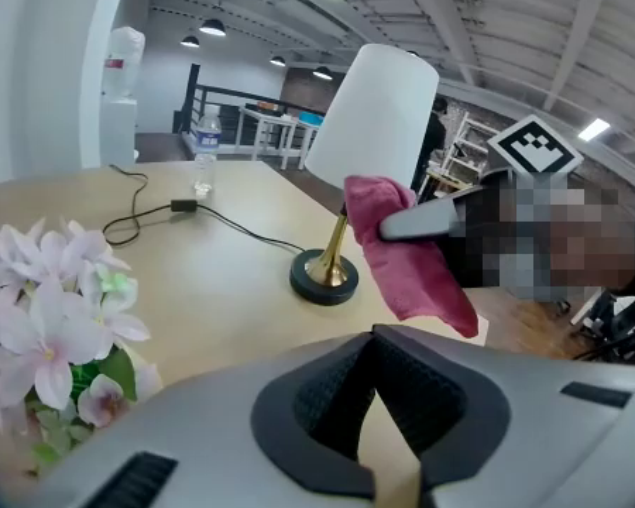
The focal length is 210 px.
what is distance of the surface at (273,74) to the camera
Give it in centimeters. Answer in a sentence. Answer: From where the picture was taken, the surface at (273,74) is about 450.8 cm away.
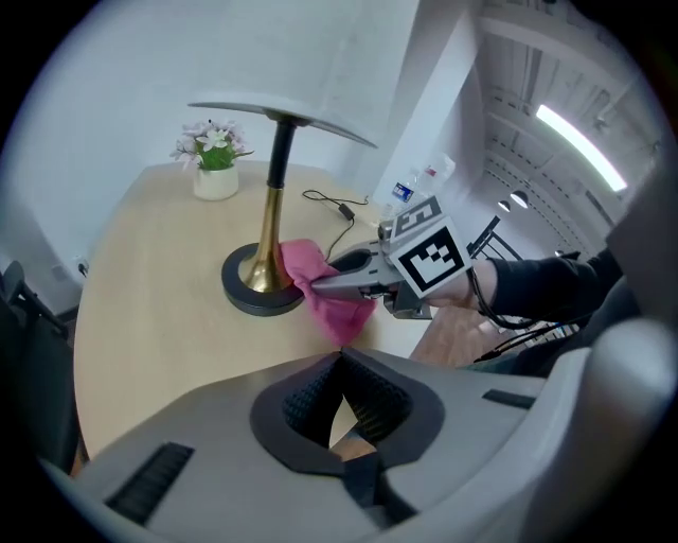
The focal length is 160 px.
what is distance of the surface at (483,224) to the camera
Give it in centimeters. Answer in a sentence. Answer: From where the picture was taken, the surface at (483,224) is about 334.8 cm away.
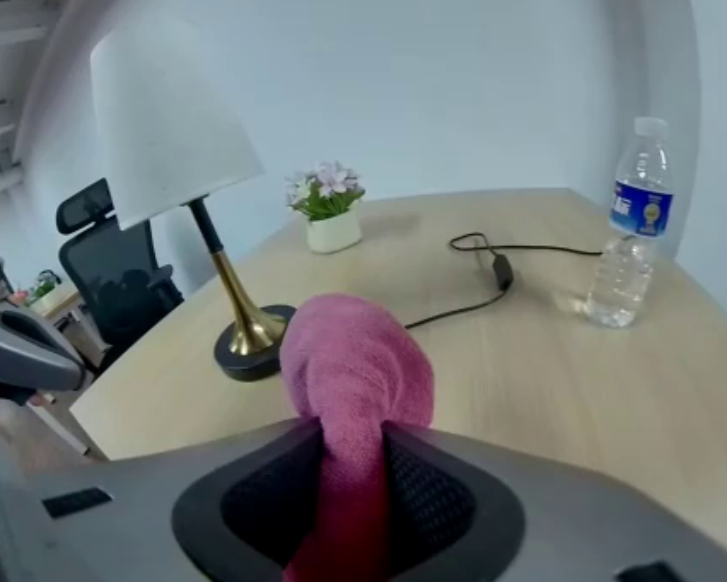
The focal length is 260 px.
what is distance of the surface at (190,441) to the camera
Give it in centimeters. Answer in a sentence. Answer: From where the picture was taken, the surface at (190,441) is about 22.4 cm away.
